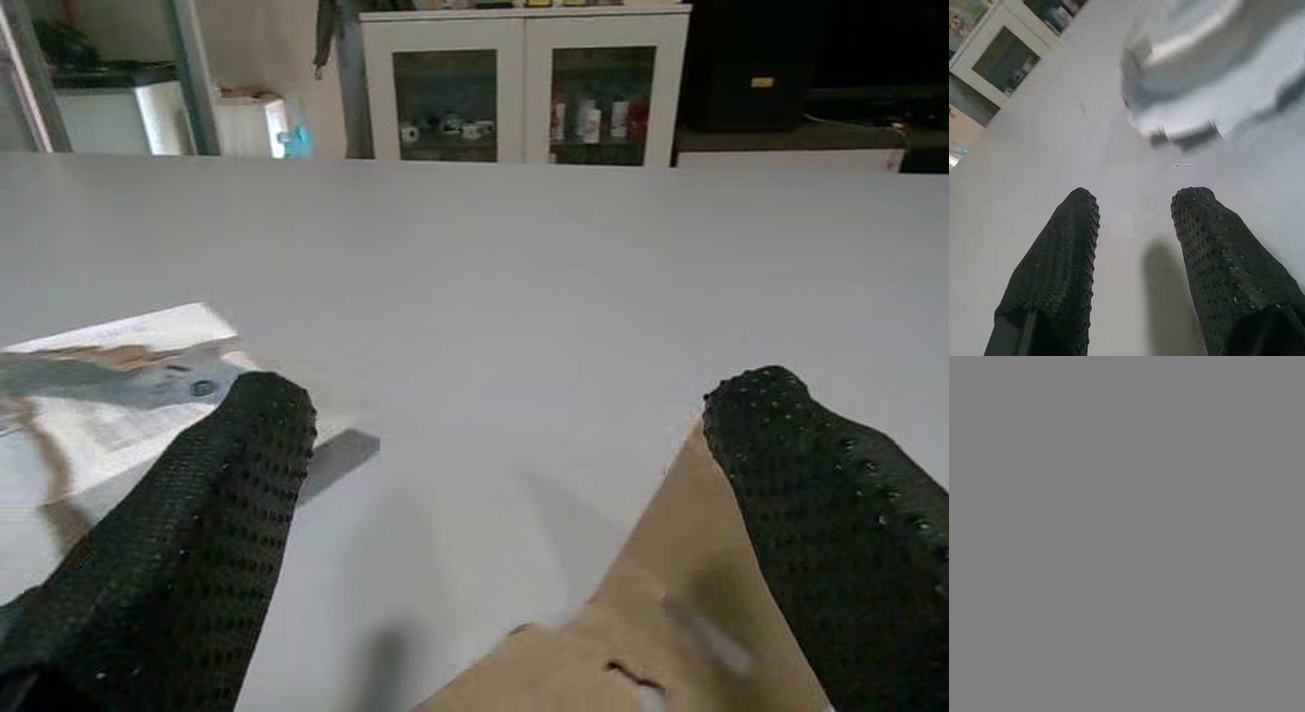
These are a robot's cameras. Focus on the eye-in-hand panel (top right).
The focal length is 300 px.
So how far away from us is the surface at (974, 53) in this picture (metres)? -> 1.09m or so.
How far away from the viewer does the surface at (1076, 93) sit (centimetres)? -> Around 34cm.
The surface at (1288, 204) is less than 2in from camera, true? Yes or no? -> no
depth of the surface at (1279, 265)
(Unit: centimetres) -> 7cm, roughly.
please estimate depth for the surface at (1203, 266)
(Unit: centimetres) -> 7cm from the camera.
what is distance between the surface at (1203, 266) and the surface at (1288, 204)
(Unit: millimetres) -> approx 50mm
